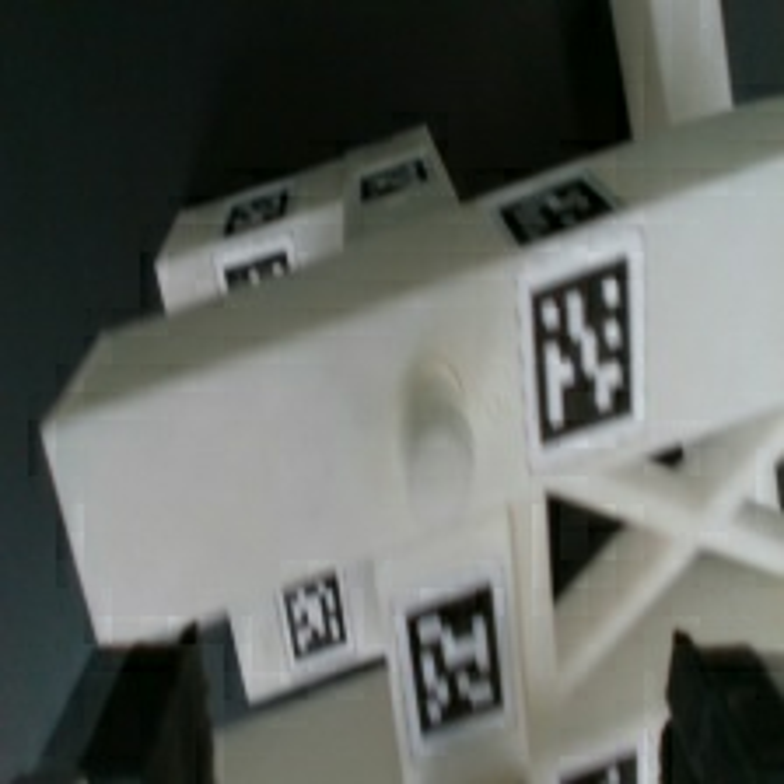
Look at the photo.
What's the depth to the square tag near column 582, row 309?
Roughly 110 millimeters from the viewpoint.
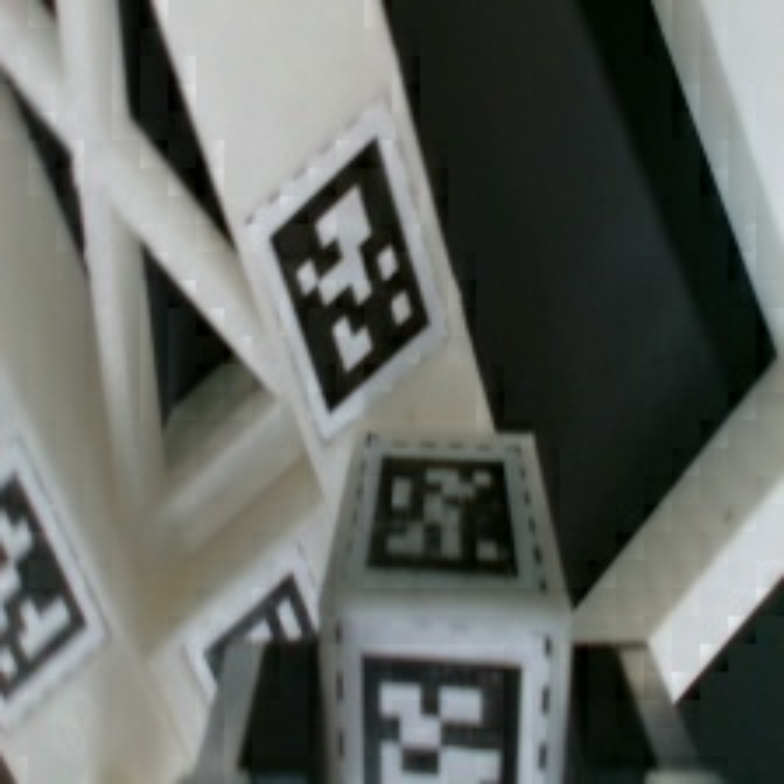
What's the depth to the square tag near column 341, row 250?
Roughly 95 millimeters from the viewpoint.
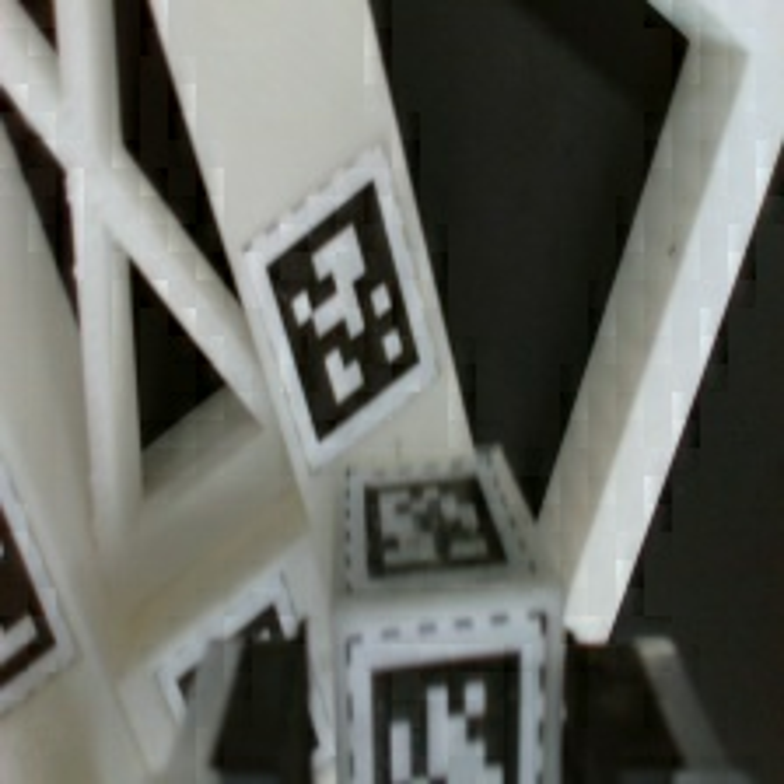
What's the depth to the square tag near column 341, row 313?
Roughly 94 millimeters from the viewpoint.
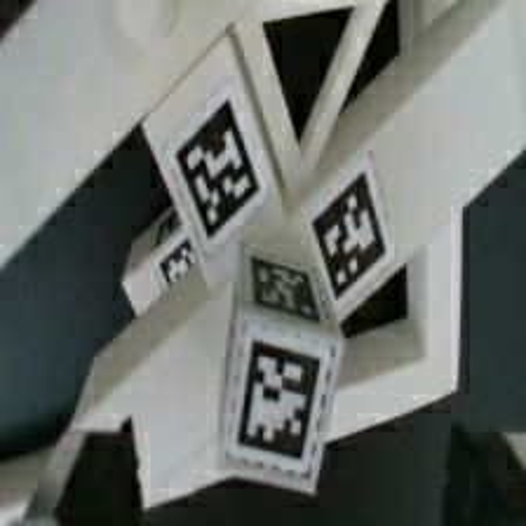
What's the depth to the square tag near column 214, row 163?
Roughly 119 millimeters from the viewpoint.
